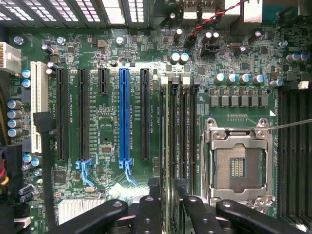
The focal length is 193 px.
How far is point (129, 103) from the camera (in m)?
0.194
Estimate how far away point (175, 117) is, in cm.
19.4
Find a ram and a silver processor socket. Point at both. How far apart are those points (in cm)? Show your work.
Ram: pixel (168, 146), depth ≈ 19.5 cm
Silver processor socket: pixel (238, 165), depth ≈ 19.8 cm
Offset across the image ≈ 7.6 cm
Depth offset = 19.8 - 19.5 = 0.3 cm
Total distance = √(offset across the image² + depth offset²) = √(7.6² + 0.3²) = 7.6 cm
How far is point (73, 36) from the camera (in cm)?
19.2
